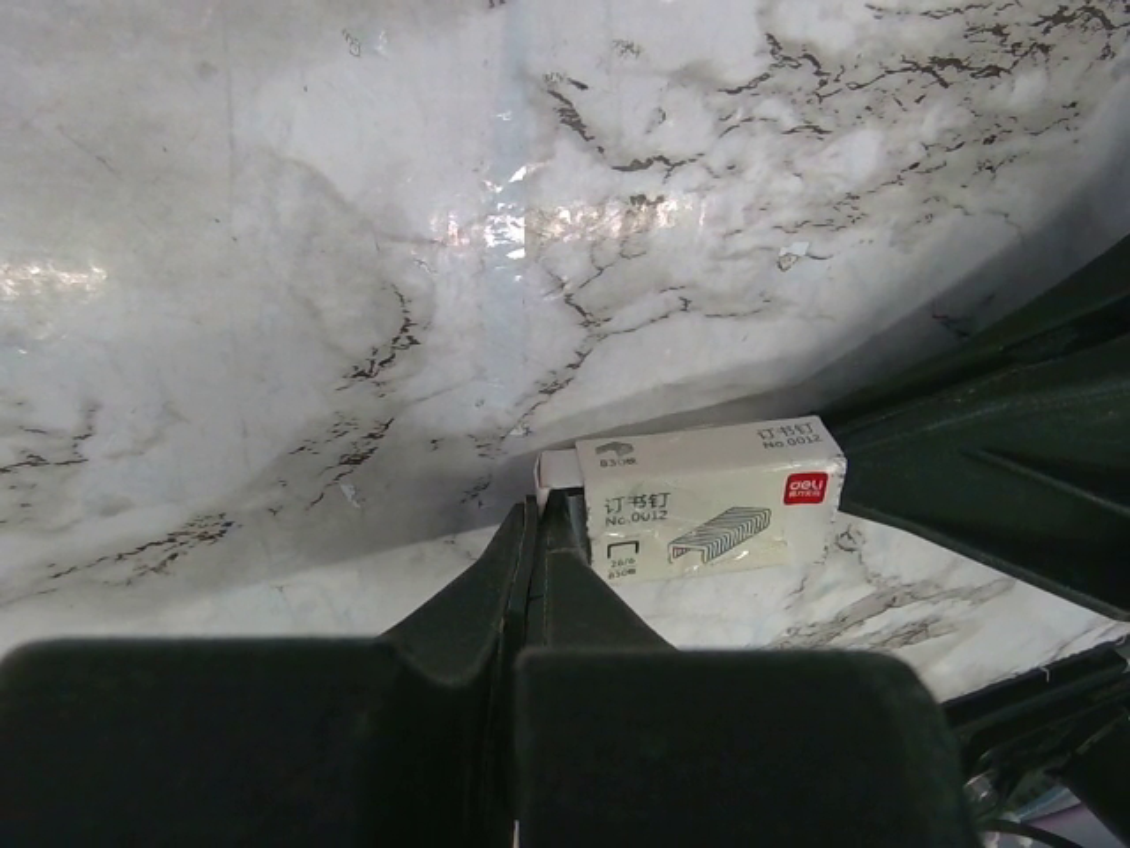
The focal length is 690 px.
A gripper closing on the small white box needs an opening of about three centimetres.
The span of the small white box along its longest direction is five centimetres.
